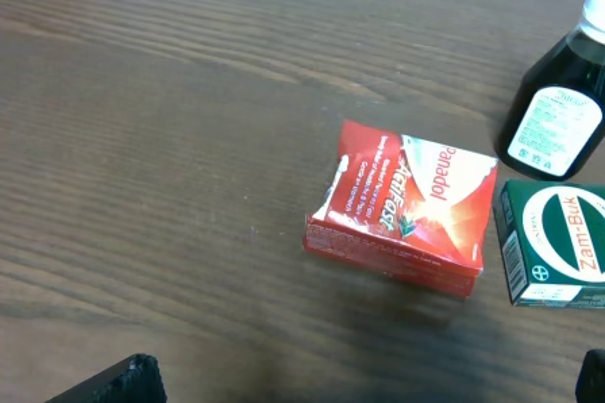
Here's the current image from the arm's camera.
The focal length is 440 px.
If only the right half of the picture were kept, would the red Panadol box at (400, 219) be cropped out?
no
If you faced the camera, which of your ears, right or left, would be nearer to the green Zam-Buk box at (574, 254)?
left
